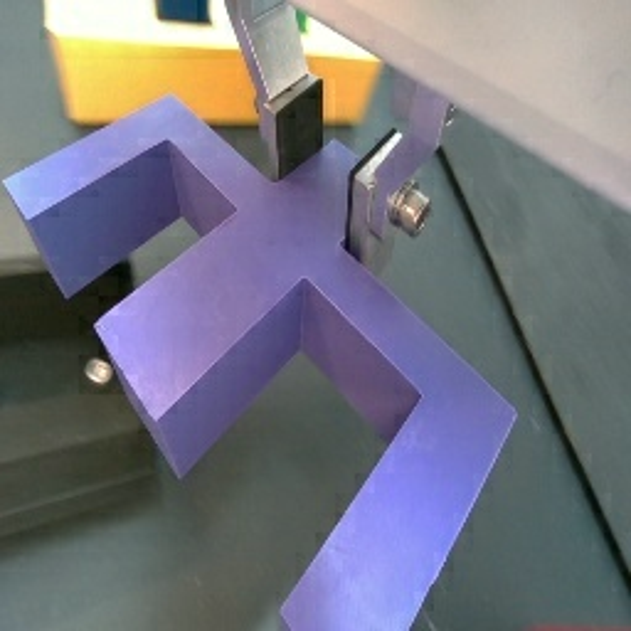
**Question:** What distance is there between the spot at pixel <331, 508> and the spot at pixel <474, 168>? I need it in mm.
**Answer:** 257

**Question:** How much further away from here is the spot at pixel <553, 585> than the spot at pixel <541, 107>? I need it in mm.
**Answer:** 174

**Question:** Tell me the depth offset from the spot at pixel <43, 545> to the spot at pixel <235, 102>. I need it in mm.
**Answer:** 119

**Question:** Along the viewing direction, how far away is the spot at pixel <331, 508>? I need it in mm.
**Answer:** 216

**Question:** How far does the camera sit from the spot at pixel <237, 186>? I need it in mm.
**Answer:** 139

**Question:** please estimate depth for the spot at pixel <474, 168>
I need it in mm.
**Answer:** 341

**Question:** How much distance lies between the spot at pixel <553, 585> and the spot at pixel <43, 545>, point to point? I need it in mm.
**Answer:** 283

